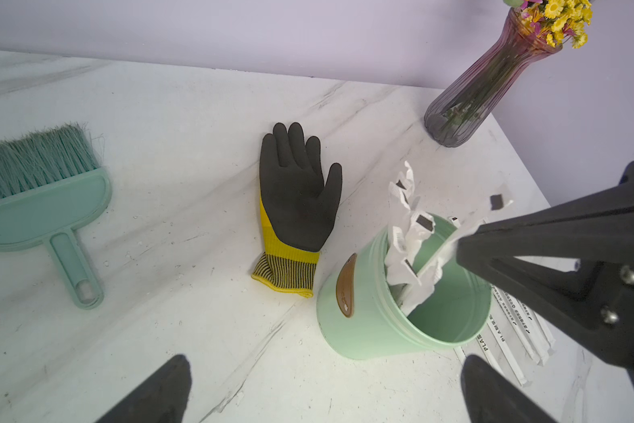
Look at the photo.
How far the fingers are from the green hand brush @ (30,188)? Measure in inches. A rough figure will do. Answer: 14 in
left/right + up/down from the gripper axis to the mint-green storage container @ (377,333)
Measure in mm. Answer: right by 39 mm, down by 92 mm
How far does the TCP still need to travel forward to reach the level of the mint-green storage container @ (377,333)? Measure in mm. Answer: 96 mm
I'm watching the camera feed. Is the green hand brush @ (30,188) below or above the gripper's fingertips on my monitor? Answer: above
